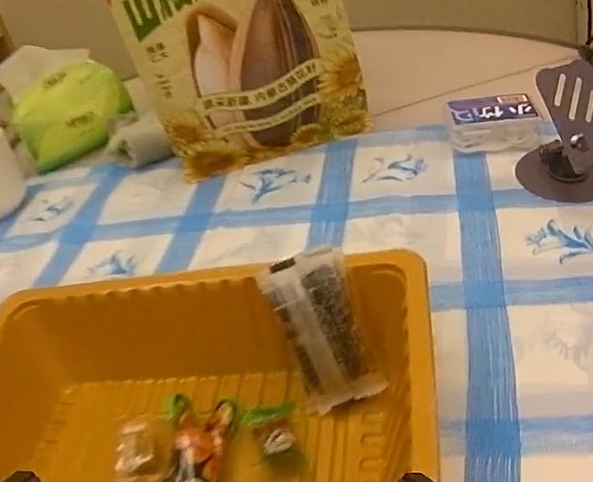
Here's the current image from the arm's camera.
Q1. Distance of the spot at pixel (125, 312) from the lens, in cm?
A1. The camera is 40.6 cm from the spot at pixel (125, 312).

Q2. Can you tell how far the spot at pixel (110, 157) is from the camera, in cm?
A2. Approximately 73.2 cm.

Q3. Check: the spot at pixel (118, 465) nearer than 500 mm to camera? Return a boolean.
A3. True

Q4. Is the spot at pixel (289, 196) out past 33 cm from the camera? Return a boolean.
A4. True

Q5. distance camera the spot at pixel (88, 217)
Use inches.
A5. 24.4 in.

